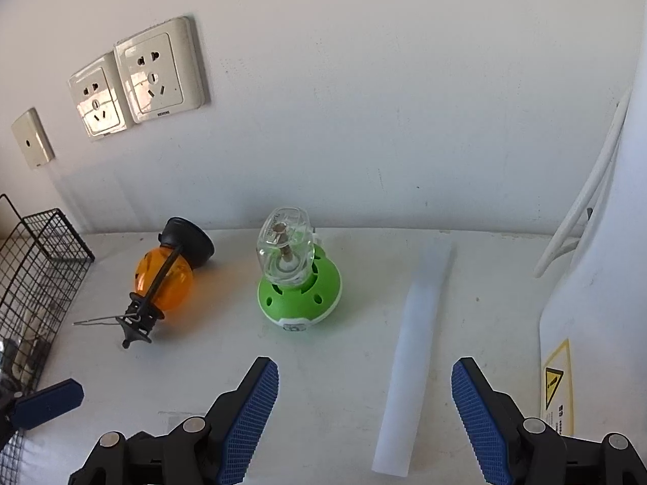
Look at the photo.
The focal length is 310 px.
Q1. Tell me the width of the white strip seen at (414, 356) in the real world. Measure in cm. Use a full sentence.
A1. The white strip seen at (414, 356) measures 2.6 centimeters across.

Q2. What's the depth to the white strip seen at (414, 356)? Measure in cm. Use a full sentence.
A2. In this image, the depth of the white strip seen at (414, 356) is roughly 21.2 centimeters.

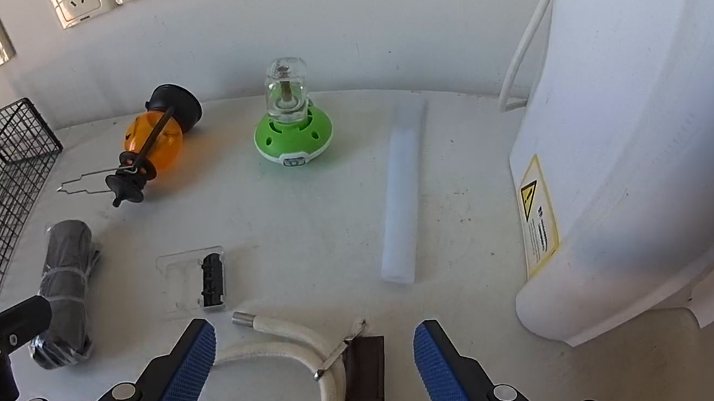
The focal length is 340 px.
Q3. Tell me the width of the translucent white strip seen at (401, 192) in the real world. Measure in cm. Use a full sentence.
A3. The translucent white strip seen at (401, 192) measures 2.6 centimeters across.

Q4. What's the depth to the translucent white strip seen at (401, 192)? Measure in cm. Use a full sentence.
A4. In this image, the depth of the translucent white strip seen at (401, 192) is roughly 24.2 centimeters.

